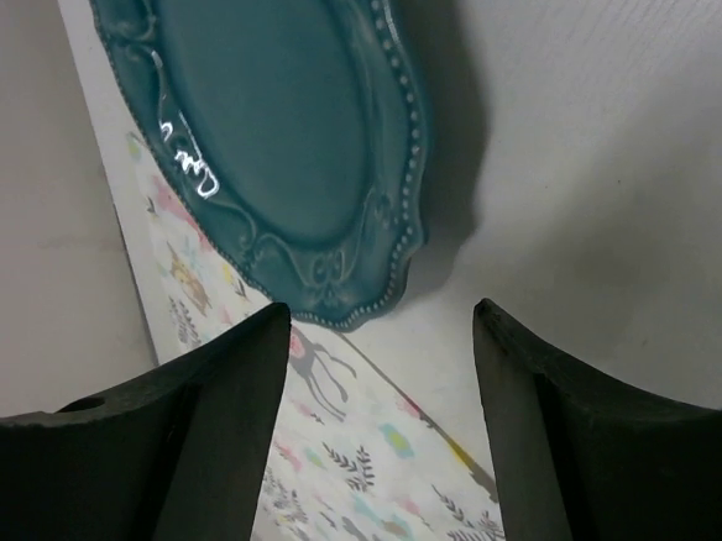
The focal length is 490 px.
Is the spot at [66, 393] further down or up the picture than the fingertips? Down
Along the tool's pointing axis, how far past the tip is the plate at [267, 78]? 0.086 m
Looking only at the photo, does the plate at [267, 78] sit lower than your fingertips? No
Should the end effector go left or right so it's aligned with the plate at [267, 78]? Left
